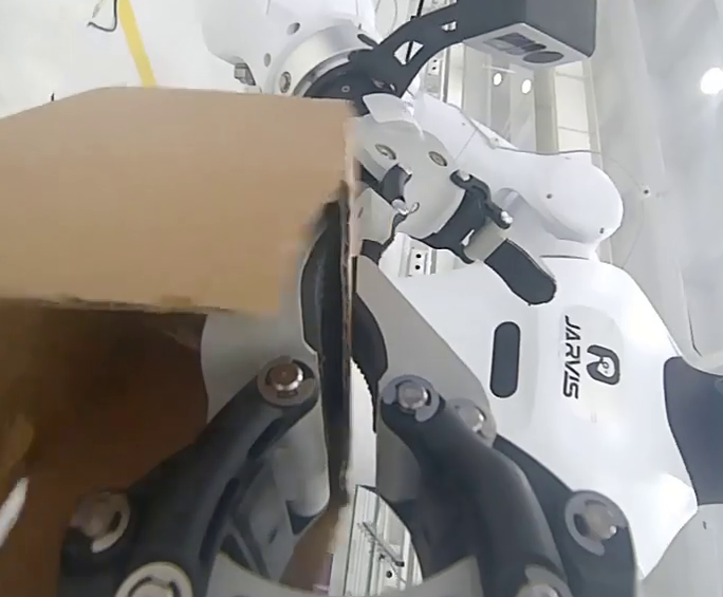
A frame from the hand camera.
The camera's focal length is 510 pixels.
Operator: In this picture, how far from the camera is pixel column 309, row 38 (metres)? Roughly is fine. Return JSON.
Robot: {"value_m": 0.27}
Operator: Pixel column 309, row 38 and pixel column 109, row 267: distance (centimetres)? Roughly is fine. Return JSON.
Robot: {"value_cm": 24}
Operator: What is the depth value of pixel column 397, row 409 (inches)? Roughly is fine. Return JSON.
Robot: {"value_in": 3}
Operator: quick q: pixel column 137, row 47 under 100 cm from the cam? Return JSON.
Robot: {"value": false}
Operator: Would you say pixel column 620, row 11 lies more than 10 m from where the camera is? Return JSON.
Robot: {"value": false}
